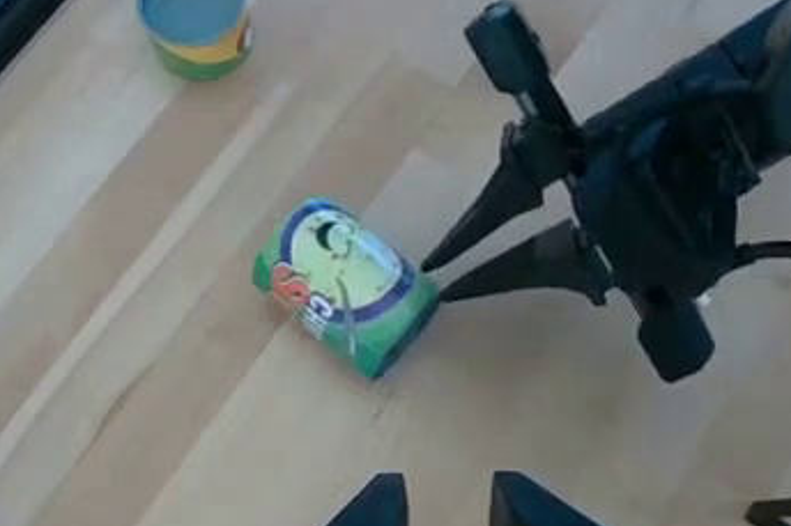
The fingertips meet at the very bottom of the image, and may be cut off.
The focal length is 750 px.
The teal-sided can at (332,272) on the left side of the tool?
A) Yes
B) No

A) Yes

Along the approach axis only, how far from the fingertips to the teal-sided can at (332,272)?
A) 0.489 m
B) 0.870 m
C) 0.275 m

C) 0.275 m

